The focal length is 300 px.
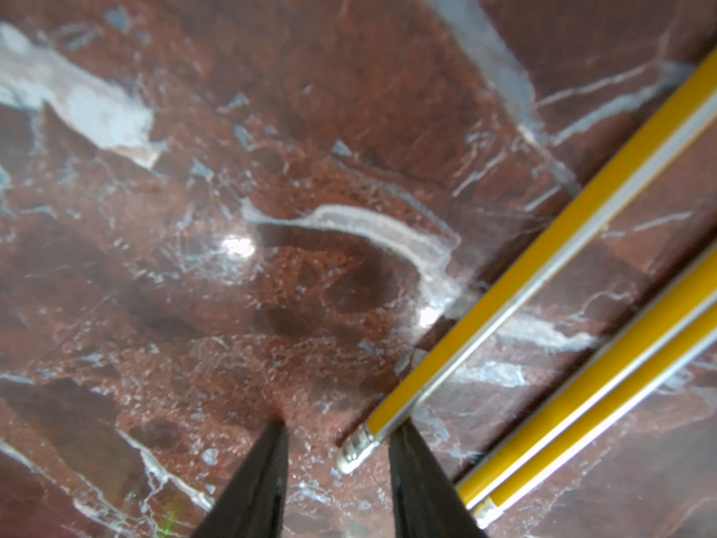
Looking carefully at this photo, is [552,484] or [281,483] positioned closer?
[281,483]

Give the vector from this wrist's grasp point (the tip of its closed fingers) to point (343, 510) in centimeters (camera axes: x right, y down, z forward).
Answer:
(0.0, 3.7, 2.2)

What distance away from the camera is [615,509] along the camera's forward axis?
122 mm

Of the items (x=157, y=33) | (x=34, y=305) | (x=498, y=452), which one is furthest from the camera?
(x=498, y=452)

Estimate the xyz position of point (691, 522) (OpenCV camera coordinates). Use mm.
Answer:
(130, 93, 128)

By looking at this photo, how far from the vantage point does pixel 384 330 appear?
0.078m

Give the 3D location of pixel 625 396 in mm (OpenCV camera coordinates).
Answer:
(68, 31, 82)

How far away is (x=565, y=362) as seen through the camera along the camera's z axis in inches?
3.36

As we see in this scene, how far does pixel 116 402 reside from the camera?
8.6 cm

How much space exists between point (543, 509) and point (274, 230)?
141mm

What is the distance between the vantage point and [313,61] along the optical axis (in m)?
0.051

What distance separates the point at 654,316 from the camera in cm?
7.4

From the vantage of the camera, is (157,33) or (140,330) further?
(140,330)

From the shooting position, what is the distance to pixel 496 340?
81 millimetres

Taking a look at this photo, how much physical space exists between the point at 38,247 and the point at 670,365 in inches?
5.90

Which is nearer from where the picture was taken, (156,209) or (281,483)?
(156,209)

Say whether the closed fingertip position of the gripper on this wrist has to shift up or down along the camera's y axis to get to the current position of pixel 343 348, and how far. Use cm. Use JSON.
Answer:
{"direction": "up", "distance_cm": 3.0}

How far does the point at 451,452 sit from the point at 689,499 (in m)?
0.096

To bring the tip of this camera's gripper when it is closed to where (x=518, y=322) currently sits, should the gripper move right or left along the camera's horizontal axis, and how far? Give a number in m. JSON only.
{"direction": "right", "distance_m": 0.046}

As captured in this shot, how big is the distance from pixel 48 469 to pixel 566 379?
0.567 feet

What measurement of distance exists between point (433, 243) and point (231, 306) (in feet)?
0.163

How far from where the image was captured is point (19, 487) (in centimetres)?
10.4

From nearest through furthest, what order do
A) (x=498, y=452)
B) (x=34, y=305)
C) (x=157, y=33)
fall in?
1. (x=157, y=33)
2. (x=34, y=305)
3. (x=498, y=452)

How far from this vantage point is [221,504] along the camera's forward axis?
6.1 centimetres

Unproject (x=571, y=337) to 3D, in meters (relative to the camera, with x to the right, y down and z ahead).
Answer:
(0.054, 0.017, 0.081)

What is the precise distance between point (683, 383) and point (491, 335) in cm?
6.0

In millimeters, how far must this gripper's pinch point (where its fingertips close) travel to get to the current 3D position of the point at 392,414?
20
